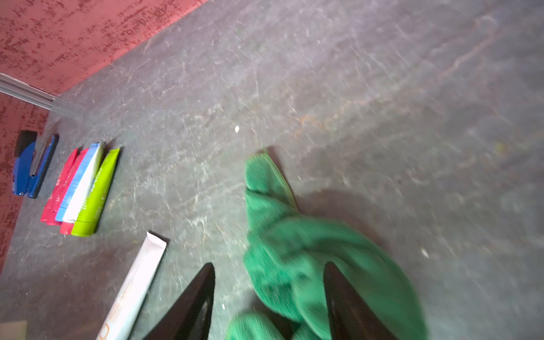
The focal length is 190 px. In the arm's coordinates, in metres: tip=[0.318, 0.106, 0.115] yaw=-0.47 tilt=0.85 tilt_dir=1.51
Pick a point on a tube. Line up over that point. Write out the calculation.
Tube: at (119, 320)
Where the gripper would land: (315, 253)
Offset right in the image ≈ -0.266 m
Offset up in the image ≈ -0.090 m
Image right, in the arm's axes = (cos(yaw), sin(yaw)) = (cos(-0.47), sin(-0.47)) = (0.892, -0.453)
Image up, in the arm's axes = (-sin(yaw), cos(yaw)) = (0.453, 0.892)
Move = offset right · image right + offset up · image up = -0.266 · (0.892, -0.453) + (-0.090) · (0.453, 0.892) = (-0.278, 0.040) m
Goal = tip + move = (0.318, 0.106) + (-0.278, 0.040) = (0.040, 0.146) m
Length of the move = √((-0.278)² + 0.040²) = 0.281 m
Lined up before the move (within 0.02 m)? 0.281 ≥ 0.02, so no
